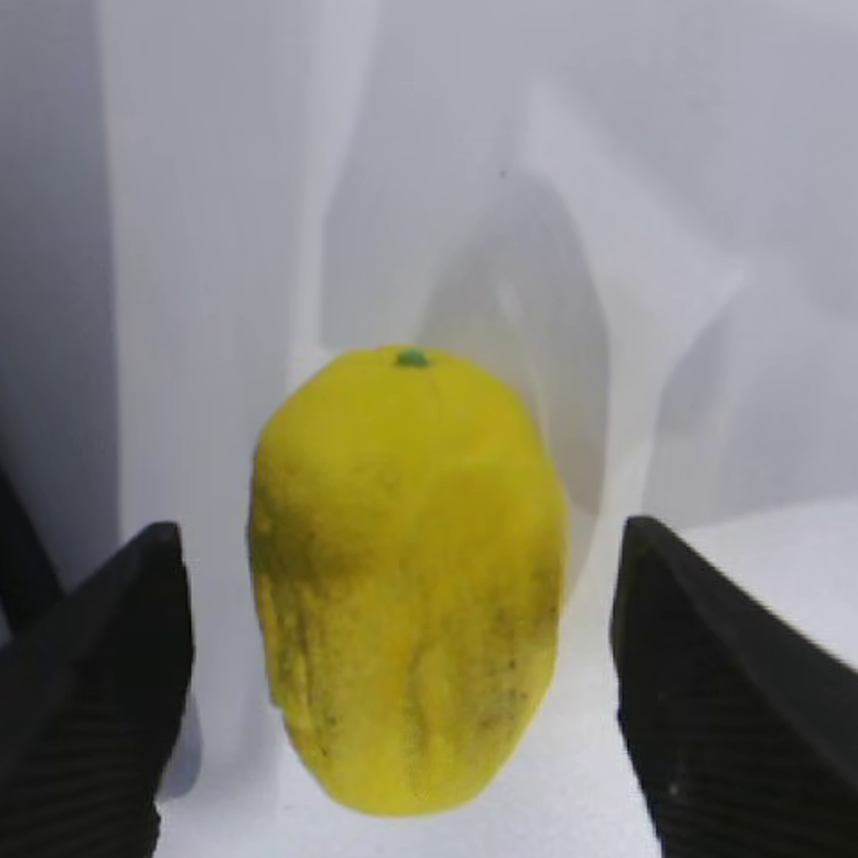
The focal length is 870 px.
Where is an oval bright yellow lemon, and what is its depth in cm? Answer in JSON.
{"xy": [410, 580], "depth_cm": 11.7}
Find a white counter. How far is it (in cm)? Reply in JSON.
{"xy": [723, 269], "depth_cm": 12.3}
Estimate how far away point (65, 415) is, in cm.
19.3
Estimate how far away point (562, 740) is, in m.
0.154
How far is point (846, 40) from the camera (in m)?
0.110
